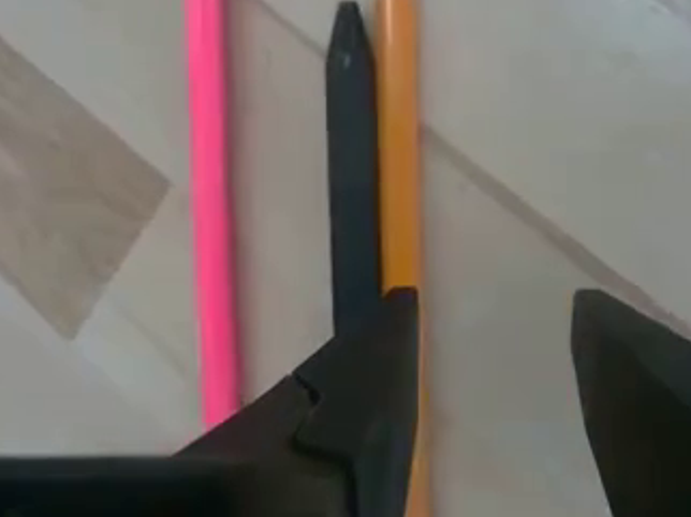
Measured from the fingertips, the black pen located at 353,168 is 46 mm away.
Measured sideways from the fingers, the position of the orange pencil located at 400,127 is 16 mm left.
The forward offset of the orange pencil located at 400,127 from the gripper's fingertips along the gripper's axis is 36 mm.
